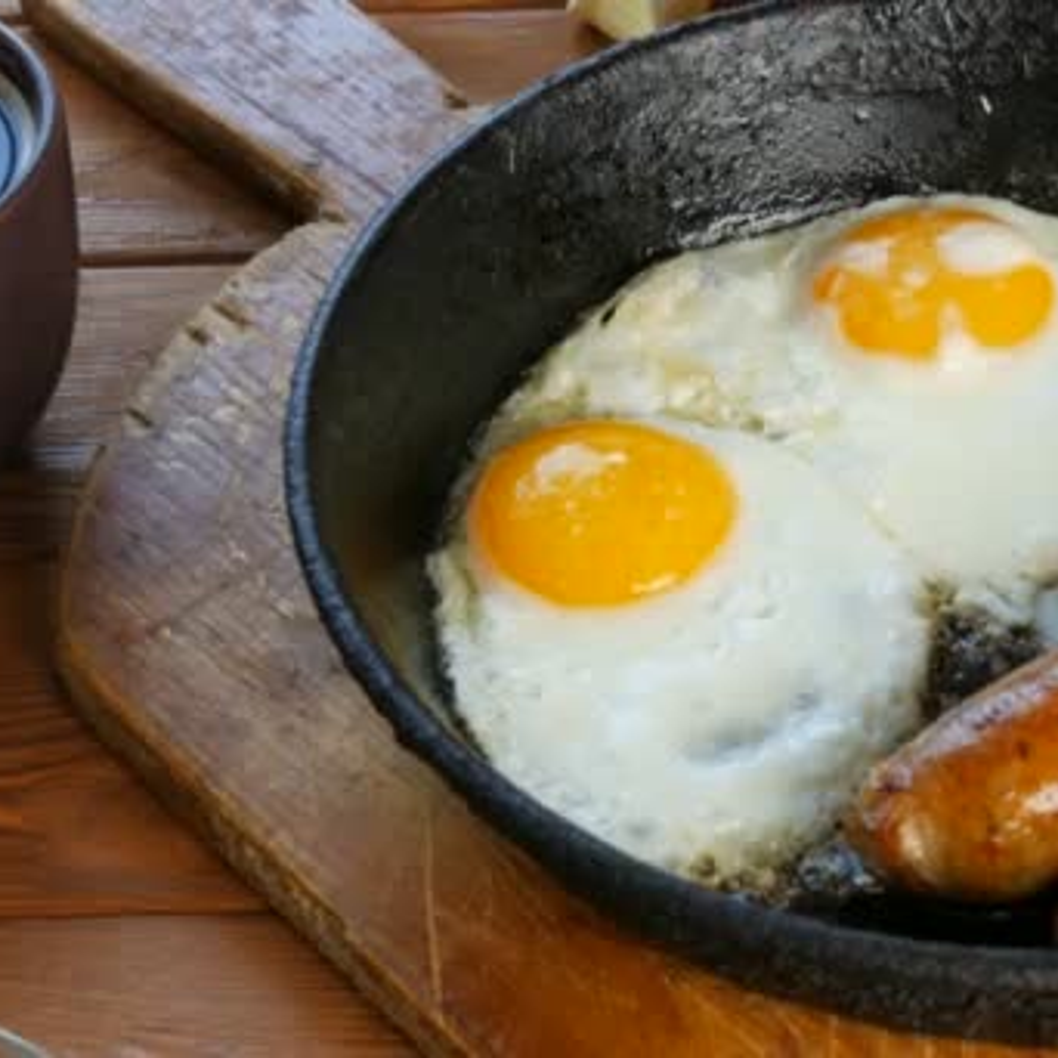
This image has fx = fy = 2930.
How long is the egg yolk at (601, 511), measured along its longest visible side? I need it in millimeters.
46
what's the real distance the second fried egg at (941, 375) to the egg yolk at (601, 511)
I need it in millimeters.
73
